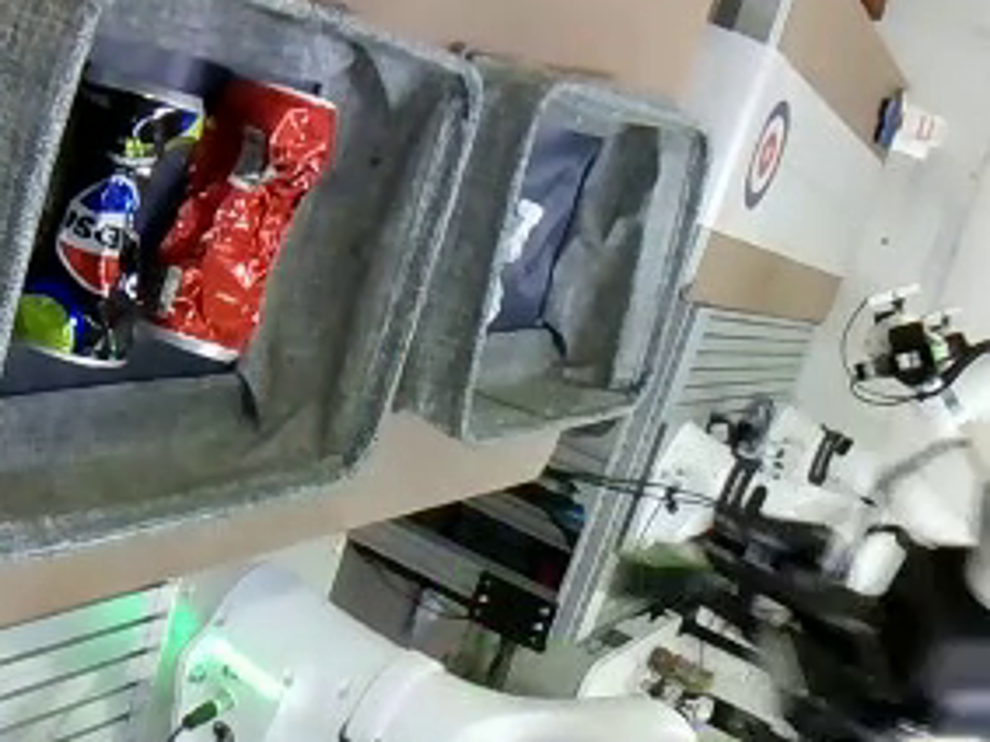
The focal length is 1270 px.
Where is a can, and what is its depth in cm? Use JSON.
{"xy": [82, 281], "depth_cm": 47.2}
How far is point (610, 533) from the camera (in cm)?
198.1
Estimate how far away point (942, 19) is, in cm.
313.1
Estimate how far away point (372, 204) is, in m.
0.627
